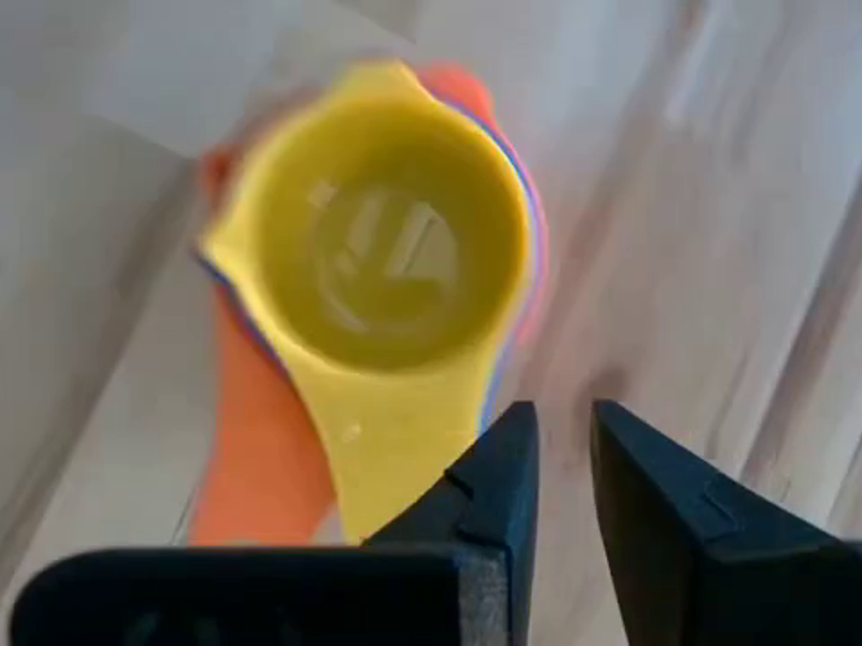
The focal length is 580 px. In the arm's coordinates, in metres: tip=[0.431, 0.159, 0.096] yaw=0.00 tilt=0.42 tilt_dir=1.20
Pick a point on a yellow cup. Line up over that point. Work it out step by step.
Yellow cup: at (378, 270)
Where the gripper would land: (497, 385)
Offset right in the image: about -0.041 m
Offset up in the image: about 0.039 m
Image right, in the arm's axes = (cos(yaw), sin(yaw)) = (cos(0.00), sin(0.00)) = (1.000, 0.000)
Image up, in the arm's axes = (-sin(yaw), cos(yaw)) = (0.000, 1.000)
Move = offset right * image right + offset up * image up = -0.041 * (1.000, 0.000) + 0.039 * (0.000, 1.000) = (-0.041, 0.039) m
Goal = tip + move = (0.431, 0.159) + (-0.041, 0.039) = (0.390, 0.198) m
Length of the move = sqrt((-0.041)^2 + 0.039^2) = 0.057 m
Lined up before the move (within 0.02 m)? 0.057 >= 0.02, so no
